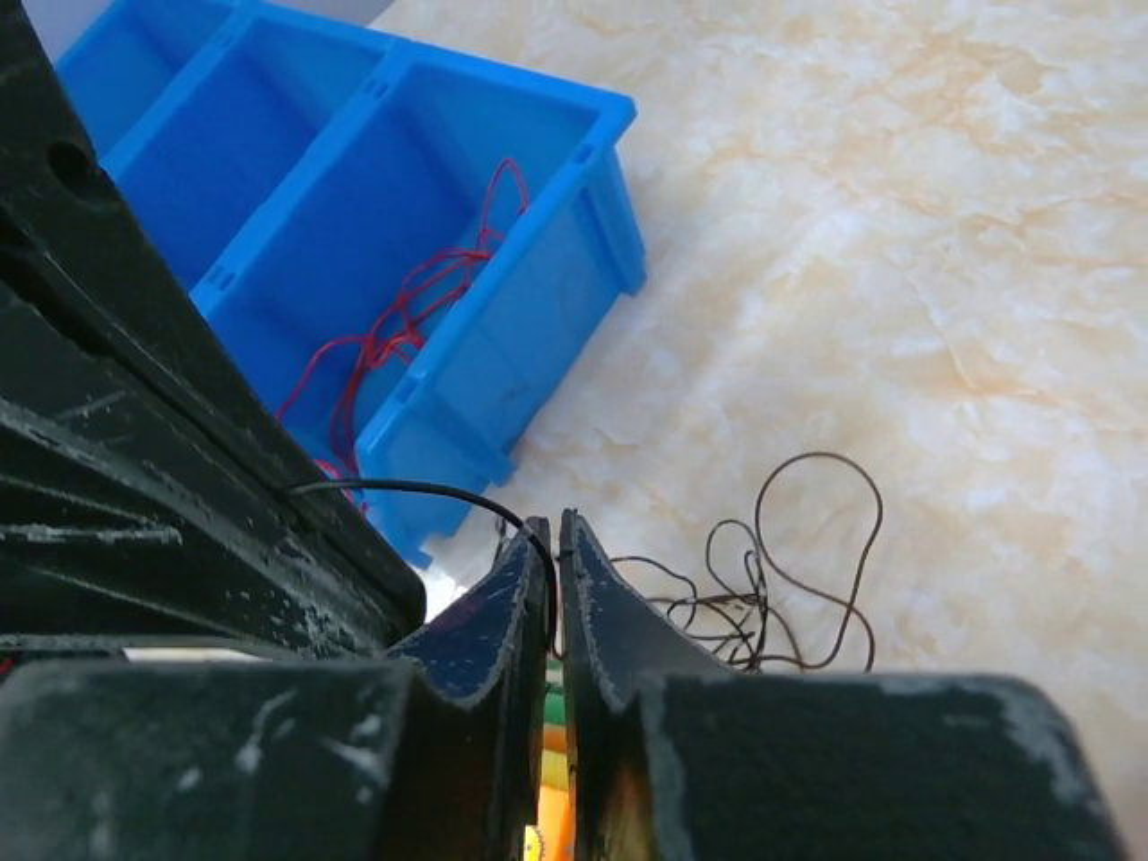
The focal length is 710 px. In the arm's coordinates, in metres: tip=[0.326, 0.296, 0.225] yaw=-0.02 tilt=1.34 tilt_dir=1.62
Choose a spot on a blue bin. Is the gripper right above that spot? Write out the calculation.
Blue bin: at (316, 156)
Going straight down, the gripper lands at: (684, 668)
Gap right in the picture ≈ -0.166 m
Gap up in the picture ≈ 0.253 m
Picture right, in the arm's axes = (cos(yaw), sin(yaw)) = (cos(-0.02), sin(-0.02)) = (1.000, -0.020)
Picture up, in the arm's axes = (-sin(yaw), cos(yaw)) = (0.020, 1.000)
Move = gap right * picture right + gap up * picture up = -0.166 * (1.000, -0.020) + 0.253 * (0.020, 1.000) = (-0.161, 0.256) m
Goal = tip + move = (0.326, 0.296) + (-0.161, 0.256) = (0.165, 0.552) m
Distance to move = sqrt((-0.161)^2 + 0.256^2) = 0.302 m
Lined up (within 0.02 m)? 0.302 >= 0.02, so no
